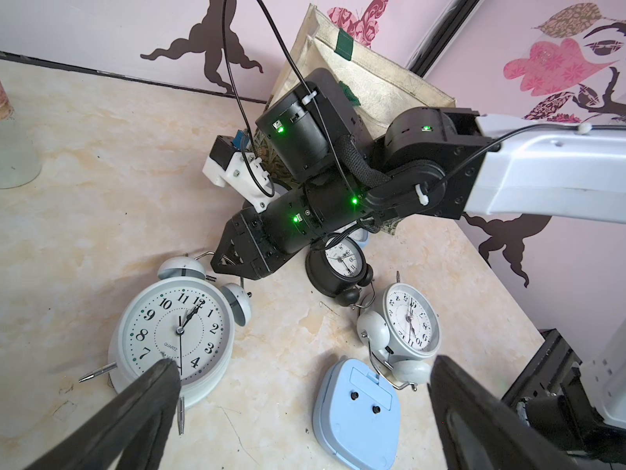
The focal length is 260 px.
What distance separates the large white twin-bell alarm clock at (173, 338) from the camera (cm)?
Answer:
24.7 cm
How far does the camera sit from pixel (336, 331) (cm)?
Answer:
38.3 cm
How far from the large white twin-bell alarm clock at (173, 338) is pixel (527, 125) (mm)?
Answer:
337 mm
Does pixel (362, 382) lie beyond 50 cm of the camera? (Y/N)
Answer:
N
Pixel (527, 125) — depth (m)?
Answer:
0.196 m
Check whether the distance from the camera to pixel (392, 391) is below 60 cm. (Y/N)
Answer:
Y
